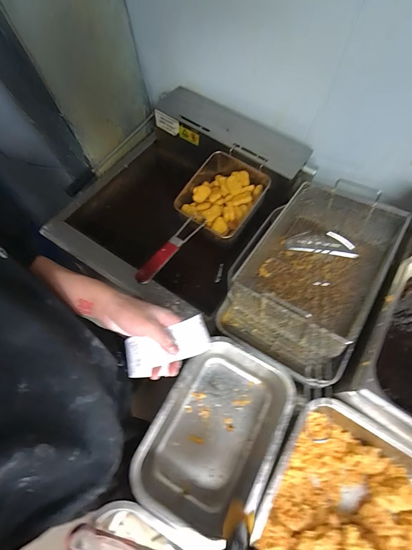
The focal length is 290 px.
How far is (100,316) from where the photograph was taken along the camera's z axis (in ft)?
1.40

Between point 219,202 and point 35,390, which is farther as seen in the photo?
point 219,202

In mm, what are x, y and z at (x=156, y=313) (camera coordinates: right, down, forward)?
(-73, 57, 420)

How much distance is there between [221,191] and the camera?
831 millimetres

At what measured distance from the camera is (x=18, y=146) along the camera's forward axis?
119.5cm

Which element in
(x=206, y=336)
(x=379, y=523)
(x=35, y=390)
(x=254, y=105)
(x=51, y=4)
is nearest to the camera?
(x=35, y=390)

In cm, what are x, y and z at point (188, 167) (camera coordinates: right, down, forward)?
(-5.8, -36.1, 96.8)

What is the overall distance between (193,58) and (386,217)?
2.347ft

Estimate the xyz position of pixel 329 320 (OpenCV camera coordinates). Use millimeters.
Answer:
(276, 102, 643)

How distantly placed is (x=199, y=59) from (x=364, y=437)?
1042 millimetres

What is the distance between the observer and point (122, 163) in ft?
3.04

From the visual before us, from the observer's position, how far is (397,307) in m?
0.66

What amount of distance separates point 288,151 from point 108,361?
72.8 cm

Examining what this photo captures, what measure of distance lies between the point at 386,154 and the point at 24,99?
3.168ft

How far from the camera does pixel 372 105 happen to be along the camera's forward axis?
59.2 cm

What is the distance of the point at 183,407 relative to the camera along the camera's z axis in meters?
0.63

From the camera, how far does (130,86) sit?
87.1 centimetres

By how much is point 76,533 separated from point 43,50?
889mm

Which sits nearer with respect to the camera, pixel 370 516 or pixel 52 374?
pixel 52 374

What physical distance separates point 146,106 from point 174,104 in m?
0.11

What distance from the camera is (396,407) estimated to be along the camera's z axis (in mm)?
501

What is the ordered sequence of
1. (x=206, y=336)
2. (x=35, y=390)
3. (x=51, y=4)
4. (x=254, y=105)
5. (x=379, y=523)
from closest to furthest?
(x=35, y=390), (x=206, y=336), (x=379, y=523), (x=51, y=4), (x=254, y=105)

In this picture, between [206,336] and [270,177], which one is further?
[270,177]
